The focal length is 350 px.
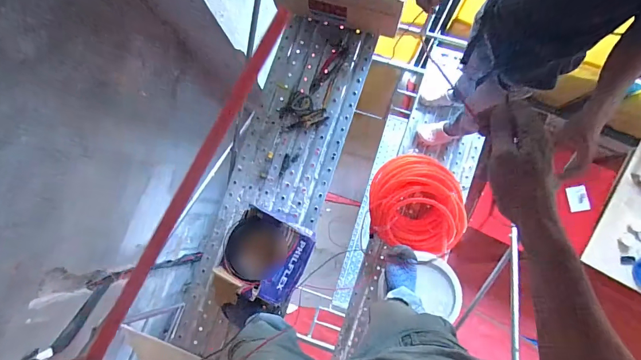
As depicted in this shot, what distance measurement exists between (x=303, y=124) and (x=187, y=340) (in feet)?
3.10

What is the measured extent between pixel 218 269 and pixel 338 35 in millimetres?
1064

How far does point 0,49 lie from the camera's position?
1.43 m

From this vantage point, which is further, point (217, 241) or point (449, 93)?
point (449, 93)

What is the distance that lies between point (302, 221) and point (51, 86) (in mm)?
1414

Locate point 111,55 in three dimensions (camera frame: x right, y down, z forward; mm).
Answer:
(-1177, -699, 1977)

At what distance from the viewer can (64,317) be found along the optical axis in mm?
2049

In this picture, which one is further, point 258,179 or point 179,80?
point 179,80

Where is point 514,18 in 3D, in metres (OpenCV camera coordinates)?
(0.519, -0.432, 0.939)

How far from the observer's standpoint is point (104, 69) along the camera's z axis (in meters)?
1.97

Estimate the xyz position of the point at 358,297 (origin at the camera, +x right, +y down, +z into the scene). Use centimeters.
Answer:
(18.6, 58.2, 174.1)

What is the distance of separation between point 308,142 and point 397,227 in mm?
556

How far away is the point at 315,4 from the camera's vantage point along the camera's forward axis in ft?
4.63

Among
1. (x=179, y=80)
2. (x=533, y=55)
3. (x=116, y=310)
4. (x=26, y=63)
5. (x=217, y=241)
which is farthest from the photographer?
(x=179, y=80)

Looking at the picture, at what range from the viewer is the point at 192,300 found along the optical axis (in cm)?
135.1

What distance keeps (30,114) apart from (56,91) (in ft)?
0.55

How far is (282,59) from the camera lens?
153.0 centimetres

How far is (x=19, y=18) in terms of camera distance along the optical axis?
1500mm

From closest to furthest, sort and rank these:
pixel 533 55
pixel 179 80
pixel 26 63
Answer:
1. pixel 533 55
2. pixel 26 63
3. pixel 179 80

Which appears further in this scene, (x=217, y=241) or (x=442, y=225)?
(x=442, y=225)

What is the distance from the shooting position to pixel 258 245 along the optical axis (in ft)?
4.21

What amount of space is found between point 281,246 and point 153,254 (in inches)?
30.98

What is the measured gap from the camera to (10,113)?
1522 millimetres
